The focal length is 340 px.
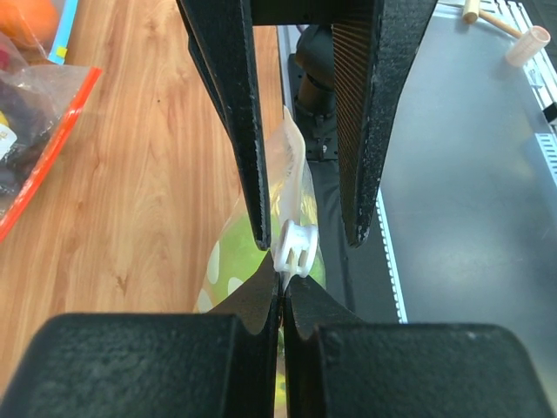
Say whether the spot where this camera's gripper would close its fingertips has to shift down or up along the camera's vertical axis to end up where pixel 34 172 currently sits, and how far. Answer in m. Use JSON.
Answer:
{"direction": "up", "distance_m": 0.060}

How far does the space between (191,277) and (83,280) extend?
116 mm

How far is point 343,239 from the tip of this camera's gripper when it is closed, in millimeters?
317

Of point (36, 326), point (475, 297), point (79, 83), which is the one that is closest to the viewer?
point (36, 326)

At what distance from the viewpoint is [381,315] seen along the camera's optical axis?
42.3 centimetres

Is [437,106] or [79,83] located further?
[437,106]

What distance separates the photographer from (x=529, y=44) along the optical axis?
664 millimetres

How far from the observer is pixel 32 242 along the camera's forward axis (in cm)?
37.7

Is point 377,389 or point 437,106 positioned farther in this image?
point 437,106

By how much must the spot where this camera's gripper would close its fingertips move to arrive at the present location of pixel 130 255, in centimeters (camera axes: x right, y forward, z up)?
(-17.9, 24.5, -3.1)

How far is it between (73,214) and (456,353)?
0.453 m

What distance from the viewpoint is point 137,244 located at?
0.401 meters

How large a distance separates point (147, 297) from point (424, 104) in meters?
0.531

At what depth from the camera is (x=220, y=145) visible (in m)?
0.475

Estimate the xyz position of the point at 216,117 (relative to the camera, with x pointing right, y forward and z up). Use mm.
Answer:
(-99, 492, 137)

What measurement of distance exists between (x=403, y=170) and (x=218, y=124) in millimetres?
286

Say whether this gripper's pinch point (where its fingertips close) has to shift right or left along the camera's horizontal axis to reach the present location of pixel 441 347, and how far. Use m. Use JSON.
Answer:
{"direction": "right", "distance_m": 0.016}

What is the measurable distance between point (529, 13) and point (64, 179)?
1.012 meters

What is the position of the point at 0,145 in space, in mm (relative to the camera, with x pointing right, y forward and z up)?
(-267, 316, 62)

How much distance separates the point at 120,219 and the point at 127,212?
0.038ft

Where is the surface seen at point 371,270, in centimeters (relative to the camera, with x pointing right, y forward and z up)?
(11.4, 44.4, -7.7)

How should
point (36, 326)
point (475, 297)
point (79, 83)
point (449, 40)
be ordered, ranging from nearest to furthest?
point (36, 326) < point (79, 83) < point (475, 297) < point (449, 40)

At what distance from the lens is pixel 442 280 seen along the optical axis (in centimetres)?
46.1

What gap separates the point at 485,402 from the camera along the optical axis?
1.14 inches

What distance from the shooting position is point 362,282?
43.6 centimetres

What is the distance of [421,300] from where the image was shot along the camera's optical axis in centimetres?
44.4

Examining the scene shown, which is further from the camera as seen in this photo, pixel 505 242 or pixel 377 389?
pixel 505 242
